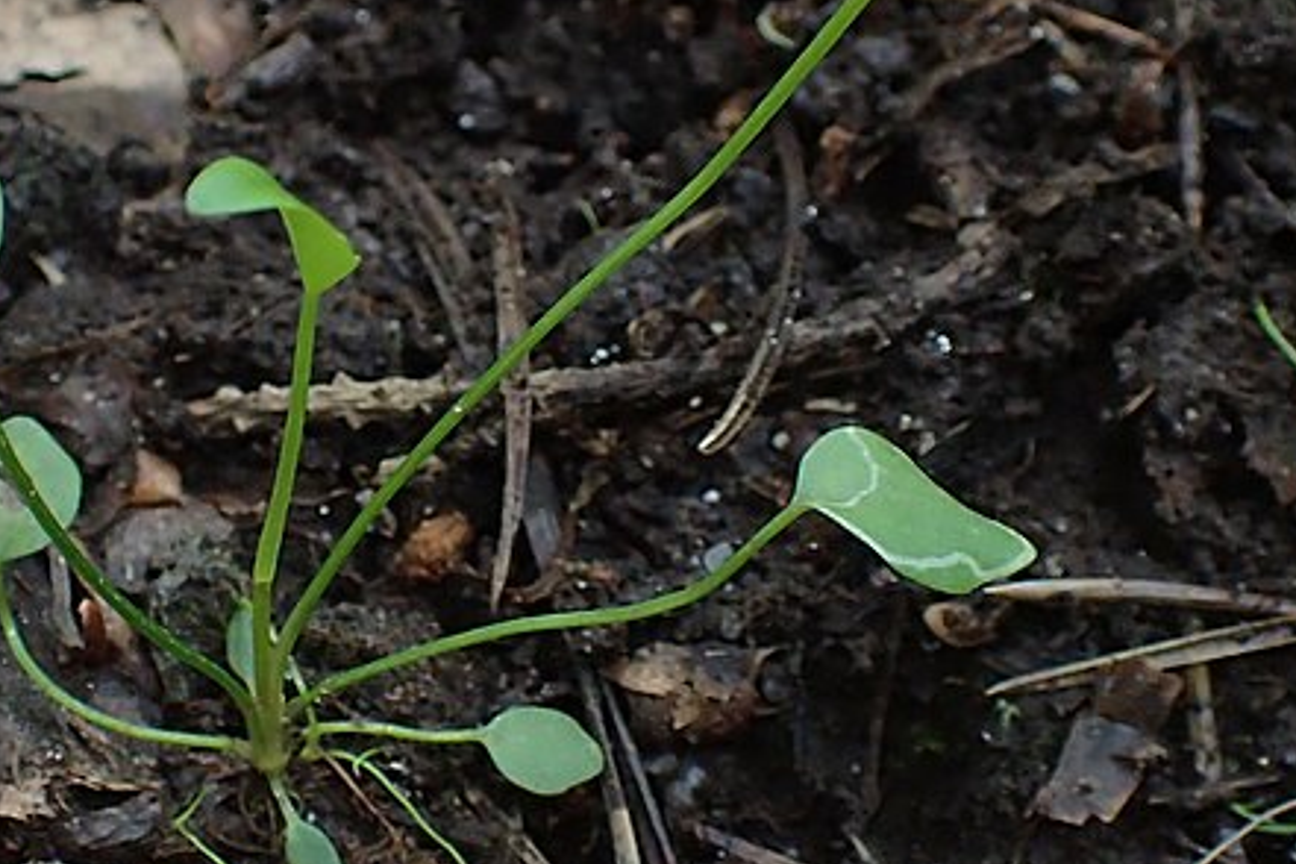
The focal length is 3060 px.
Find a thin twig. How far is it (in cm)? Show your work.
Pixel: (648, 374)
Endpoints: (195, 415), (1012, 251)
Size in pixels = √((1012 - 195)² + (415 - 251)²) = 833 px
Physical size ≈ 7.2 cm
Distance from the camera = focal length × physical size / size in pixels = 3060 × 7.2 / 833 = 26.4 cm
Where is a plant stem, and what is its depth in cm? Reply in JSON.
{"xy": [662, 213], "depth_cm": 22.5}
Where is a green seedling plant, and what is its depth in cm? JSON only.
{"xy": [847, 480], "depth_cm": 22.7}
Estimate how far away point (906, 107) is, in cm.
27.8
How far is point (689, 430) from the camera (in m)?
0.264
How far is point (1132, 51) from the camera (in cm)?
28.1
